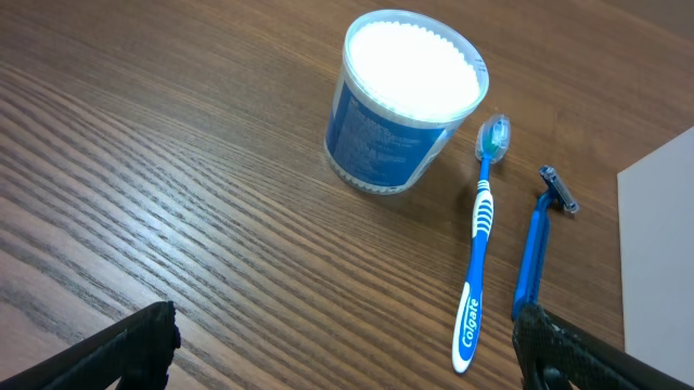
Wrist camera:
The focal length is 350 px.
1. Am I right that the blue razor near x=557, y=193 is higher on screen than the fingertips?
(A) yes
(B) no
(A)
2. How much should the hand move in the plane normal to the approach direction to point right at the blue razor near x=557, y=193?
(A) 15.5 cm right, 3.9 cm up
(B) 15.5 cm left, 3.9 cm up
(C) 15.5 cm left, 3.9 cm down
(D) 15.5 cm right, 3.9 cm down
(D)
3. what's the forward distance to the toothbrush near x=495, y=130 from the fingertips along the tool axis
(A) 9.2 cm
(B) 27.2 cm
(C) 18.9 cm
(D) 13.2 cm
(C)
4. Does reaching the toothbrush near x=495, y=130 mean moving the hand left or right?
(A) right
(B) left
(A)
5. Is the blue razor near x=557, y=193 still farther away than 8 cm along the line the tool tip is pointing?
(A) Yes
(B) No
(A)
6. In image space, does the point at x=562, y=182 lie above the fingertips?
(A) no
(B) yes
(B)
